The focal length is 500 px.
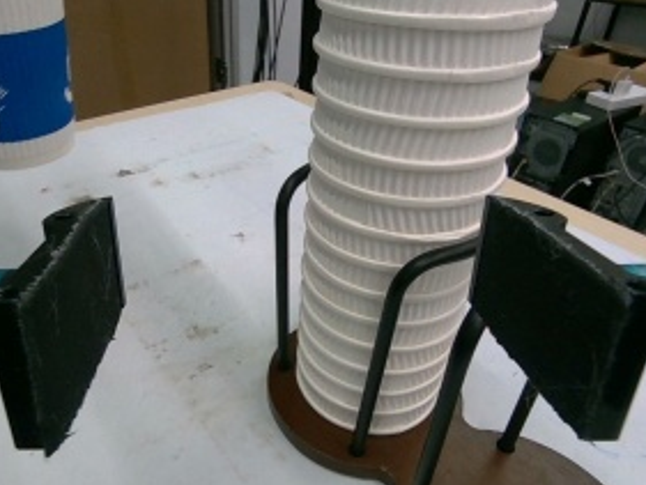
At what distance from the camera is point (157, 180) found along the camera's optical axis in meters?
0.487

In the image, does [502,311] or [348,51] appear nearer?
[502,311]

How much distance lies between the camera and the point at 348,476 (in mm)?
246

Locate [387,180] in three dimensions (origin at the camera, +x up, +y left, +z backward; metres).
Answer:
(0.022, -0.022, -0.180)

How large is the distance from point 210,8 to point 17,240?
183.9 centimetres

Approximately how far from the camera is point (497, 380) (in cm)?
30.8

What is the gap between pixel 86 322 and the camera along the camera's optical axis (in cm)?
8.6

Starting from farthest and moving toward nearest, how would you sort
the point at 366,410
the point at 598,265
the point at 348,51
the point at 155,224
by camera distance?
the point at 155,224 → the point at 366,410 → the point at 348,51 → the point at 598,265

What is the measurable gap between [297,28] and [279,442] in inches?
56.91

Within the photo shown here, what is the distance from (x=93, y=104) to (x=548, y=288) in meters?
1.992

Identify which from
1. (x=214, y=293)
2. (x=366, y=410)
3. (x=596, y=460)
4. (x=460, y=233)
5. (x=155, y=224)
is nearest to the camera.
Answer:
(x=460, y=233)

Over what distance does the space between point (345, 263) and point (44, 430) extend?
14.6 centimetres

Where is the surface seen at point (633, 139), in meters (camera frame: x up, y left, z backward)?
(0.302, -0.897, -1.592)

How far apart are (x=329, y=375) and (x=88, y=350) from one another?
168 mm

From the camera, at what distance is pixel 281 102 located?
697 mm

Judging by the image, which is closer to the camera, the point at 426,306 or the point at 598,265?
the point at 598,265

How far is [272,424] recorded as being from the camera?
0.872 ft

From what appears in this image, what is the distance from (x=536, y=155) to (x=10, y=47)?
63.63 inches

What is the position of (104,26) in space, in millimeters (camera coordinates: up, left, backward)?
(763, 768, -1685)

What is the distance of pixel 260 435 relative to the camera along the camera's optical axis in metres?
0.260

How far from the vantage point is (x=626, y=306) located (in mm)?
74

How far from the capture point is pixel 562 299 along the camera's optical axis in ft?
0.286

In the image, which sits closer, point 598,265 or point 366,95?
point 598,265
